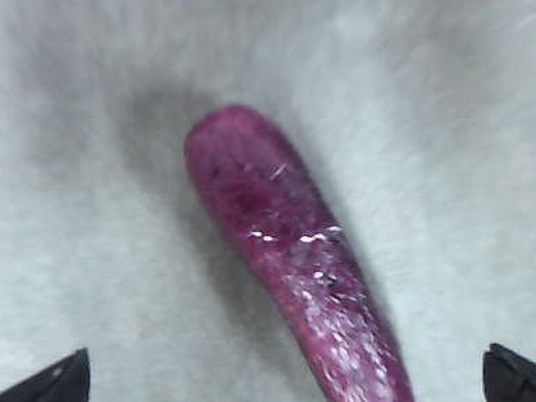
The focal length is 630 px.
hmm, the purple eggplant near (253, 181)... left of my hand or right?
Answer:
left
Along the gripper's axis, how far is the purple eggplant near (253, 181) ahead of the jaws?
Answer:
0.086 metres
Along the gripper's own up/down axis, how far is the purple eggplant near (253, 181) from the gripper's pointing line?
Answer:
up: 0.018 metres
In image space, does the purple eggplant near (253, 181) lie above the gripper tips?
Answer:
yes
